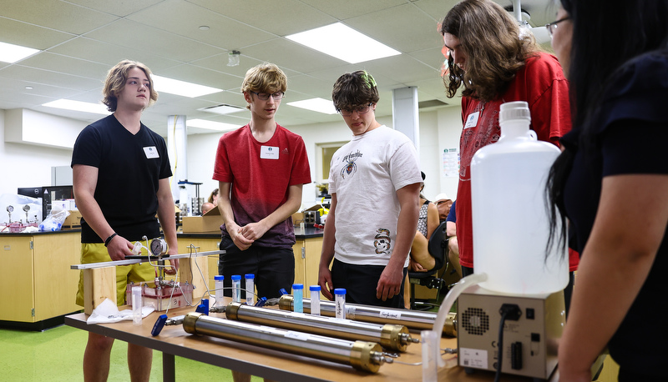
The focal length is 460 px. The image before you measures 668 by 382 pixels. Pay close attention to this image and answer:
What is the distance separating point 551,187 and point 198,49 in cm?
456

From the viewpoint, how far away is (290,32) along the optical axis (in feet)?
13.9

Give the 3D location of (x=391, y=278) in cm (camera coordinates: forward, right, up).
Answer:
(143, 18, -28)

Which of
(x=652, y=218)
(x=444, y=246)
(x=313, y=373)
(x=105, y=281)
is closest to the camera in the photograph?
(x=652, y=218)

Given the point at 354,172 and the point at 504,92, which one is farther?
the point at 354,172

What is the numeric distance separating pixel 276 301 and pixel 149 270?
2.37 feet

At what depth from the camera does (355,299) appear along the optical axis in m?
1.51

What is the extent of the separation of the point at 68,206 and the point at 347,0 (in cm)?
312

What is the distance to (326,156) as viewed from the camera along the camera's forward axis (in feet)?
29.9

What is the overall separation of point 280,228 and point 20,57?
465 cm

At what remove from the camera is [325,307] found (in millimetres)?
1153

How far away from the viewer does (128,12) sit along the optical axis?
3744 mm

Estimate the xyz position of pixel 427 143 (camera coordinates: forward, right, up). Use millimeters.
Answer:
(8023, 1627, 839)

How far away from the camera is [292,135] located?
1845 mm

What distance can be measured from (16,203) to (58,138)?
4036 millimetres

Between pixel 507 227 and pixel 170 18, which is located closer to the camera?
pixel 507 227

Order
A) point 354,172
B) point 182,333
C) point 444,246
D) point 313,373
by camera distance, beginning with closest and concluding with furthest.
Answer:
1. point 313,373
2. point 182,333
3. point 354,172
4. point 444,246

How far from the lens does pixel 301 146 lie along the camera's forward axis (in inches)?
73.1

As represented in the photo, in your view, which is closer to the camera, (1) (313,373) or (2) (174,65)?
(1) (313,373)

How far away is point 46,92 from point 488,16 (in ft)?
22.1

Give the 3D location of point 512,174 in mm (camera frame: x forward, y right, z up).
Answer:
(771, 299, 27)

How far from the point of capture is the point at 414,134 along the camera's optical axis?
6.38 m

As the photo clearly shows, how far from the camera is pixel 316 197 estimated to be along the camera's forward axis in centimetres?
863
